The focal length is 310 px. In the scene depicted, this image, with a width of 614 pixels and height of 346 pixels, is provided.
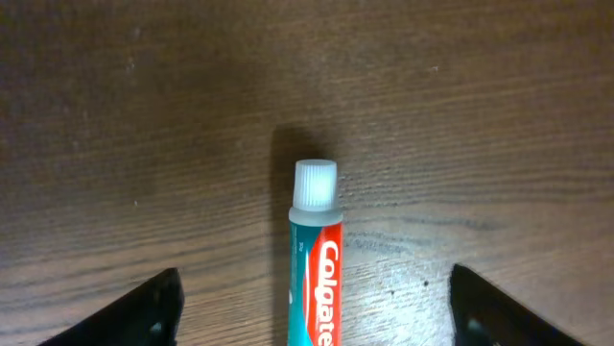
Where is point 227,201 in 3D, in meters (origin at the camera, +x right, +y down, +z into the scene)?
(-0.032, 0.012, 0.132)

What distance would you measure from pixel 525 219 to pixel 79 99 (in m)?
0.211

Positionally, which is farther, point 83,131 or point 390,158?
point 390,158

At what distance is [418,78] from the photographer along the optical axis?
0.458ft

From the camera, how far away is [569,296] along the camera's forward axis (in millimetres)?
170

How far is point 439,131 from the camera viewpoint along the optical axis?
144 millimetres

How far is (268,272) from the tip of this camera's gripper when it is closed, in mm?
48

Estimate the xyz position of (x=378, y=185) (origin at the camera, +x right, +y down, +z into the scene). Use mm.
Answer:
(34, 6, 143)

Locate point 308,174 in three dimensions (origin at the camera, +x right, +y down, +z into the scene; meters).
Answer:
(0.002, 0.001, 0.118)

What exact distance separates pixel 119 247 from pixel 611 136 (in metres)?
0.244

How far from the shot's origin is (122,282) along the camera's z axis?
0.129m

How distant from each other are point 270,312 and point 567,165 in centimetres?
16.7

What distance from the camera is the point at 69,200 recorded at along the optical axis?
12.2 cm

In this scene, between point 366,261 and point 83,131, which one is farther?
point 366,261

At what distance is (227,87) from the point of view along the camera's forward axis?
126mm

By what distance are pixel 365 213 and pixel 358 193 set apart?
10 millimetres

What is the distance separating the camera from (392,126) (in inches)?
5.52

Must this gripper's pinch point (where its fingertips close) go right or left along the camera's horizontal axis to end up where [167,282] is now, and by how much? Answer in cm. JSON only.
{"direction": "left", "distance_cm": 3.8}

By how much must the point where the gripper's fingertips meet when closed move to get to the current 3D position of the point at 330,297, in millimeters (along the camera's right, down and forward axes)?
(11, 14, 27)

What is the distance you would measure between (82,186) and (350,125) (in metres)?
0.112

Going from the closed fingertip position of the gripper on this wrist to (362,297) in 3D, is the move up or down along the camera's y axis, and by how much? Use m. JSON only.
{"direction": "down", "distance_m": 0.025}

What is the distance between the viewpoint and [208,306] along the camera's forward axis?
0.448 ft

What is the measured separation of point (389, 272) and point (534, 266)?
0.272 feet

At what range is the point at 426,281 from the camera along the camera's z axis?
15.4 centimetres
